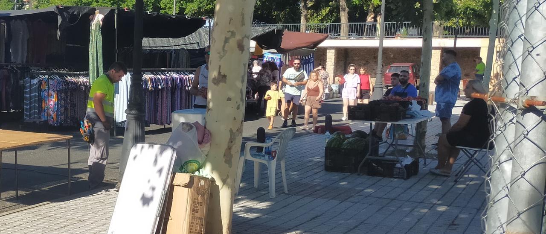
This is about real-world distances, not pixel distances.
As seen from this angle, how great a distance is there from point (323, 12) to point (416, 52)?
10348 mm

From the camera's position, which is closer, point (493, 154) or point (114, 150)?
point (493, 154)

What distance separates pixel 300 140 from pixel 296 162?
2.80 metres

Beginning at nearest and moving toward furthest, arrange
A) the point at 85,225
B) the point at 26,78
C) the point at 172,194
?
the point at 172,194 < the point at 85,225 < the point at 26,78

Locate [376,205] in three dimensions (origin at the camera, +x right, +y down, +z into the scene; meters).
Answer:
(1.31, 1.11, 7.07)

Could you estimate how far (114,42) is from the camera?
46.1 ft

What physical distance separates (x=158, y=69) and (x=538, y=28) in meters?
12.7

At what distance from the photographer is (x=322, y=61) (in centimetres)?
4134

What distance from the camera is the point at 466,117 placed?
8164 millimetres

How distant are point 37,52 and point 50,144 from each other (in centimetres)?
318

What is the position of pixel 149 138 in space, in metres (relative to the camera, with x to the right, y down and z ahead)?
(-2.74, 0.49, 12.41)

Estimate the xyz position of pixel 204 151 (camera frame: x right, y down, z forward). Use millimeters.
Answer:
(-607, 306, 4984)

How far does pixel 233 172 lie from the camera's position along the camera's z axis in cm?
502

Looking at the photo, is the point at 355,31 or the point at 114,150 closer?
the point at 114,150

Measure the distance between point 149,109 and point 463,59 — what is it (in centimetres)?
2941

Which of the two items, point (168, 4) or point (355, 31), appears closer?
point (355, 31)

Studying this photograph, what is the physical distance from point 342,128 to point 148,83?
4704 millimetres

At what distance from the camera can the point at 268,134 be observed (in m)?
13.7

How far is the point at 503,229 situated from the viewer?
2061 mm

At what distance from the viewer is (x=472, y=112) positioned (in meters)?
8.16

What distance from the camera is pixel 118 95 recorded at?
1273 centimetres

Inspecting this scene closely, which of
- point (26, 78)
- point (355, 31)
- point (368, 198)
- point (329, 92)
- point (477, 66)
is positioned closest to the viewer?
point (368, 198)

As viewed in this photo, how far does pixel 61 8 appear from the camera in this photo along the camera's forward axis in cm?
1205
